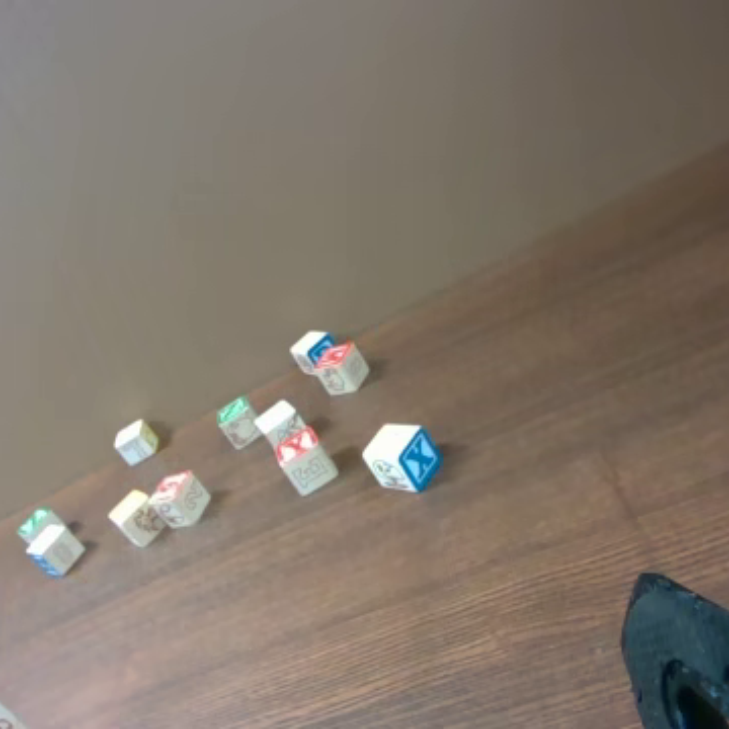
Q1. Please report the left/right offset of the small wooden cube seen at <181, 497> from the gripper. Round it. Reply in plain English.
A1. About 10 cm left, I think.

Q2. Estimate the camera's range to the small wooden cube seen at <181, 497>. Round it. Reply in plain English.
A2. The depth is 52 cm.

